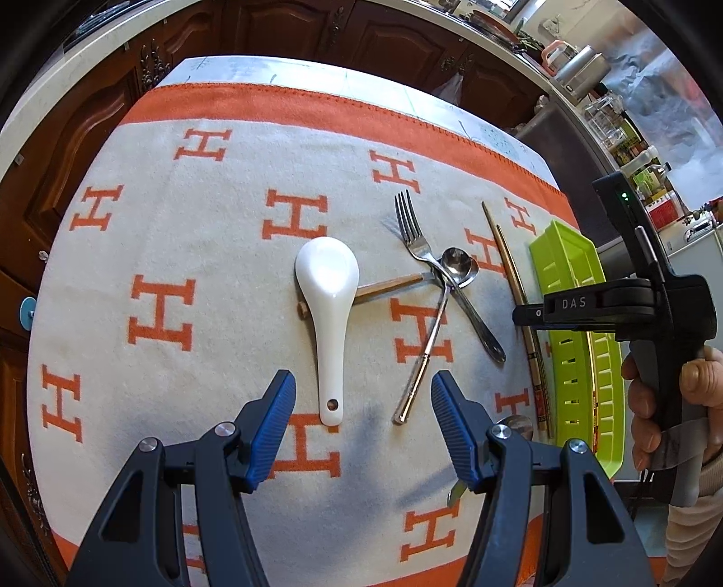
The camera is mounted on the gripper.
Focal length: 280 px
Prompt: Is the spot at pixel (389, 406) in excess of 7.8 centimeters from the lens?
Response: yes

Prompt: The spot at pixel (438, 299) vs the spot at pixel (452, 106), which is nearer the lens?
Response: the spot at pixel (438, 299)

Prompt: Distance from the spot at pixel (438, 299) to the spot at pixel (389, 406), in centimeters?
Response: around 8.8 centimeters

Prompt: The spot at pixel (303, 381) vs the spot at pixel (331, 231): is the first one nearer the camera?
Response: yes

Prompt: So how far away from us is the spot at pixel (139, 177) in this picture, in centimeters?
Response: around 15.3 centimeters

